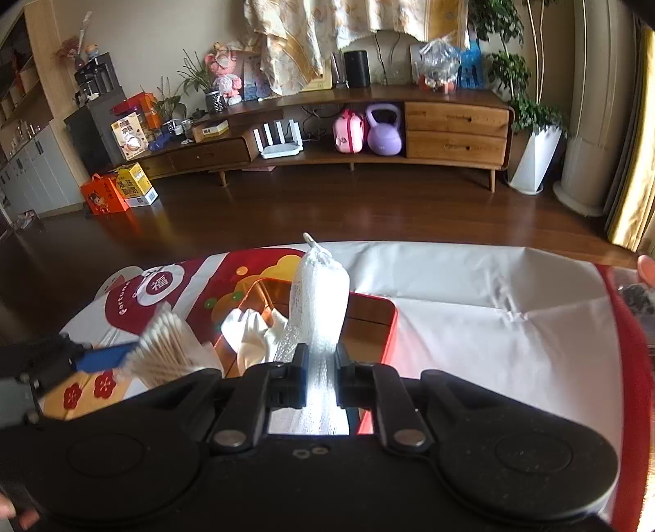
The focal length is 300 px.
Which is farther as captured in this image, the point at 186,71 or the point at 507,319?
the point at 186,71

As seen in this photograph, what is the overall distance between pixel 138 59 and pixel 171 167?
947 mm

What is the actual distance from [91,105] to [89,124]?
149 millimetres

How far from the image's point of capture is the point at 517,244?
110.7 centimetres

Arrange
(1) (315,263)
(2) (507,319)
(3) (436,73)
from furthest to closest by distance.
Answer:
(3) (436,73) → (2) (507,319) → (1) (315,263)

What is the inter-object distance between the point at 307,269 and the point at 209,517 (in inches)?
4.82

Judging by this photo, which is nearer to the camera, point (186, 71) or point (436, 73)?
point (436, 73)

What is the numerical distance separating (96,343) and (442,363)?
0.555 meters

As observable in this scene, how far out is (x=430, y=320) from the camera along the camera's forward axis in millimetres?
369

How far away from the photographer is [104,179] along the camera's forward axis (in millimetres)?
1742

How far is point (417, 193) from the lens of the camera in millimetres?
1440

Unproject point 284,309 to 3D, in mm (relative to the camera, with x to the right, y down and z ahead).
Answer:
(-50, 40, 405)

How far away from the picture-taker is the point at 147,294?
493mm

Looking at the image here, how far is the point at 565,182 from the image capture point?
47.04 inches

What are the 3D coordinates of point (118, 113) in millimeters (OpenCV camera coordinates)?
(-1507, -1224, 1633)

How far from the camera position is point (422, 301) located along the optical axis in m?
0.390

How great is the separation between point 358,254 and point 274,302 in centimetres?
15.5

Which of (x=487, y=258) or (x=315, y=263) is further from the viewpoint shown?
(x=487, y=258)

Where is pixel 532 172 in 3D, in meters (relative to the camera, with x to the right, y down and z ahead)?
(1.068, -0.542, 1.207)

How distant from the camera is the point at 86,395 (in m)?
0.356

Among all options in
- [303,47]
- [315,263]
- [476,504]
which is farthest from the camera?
[303,47]

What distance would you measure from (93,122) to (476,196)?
2534mm

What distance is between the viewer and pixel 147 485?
3.7cm
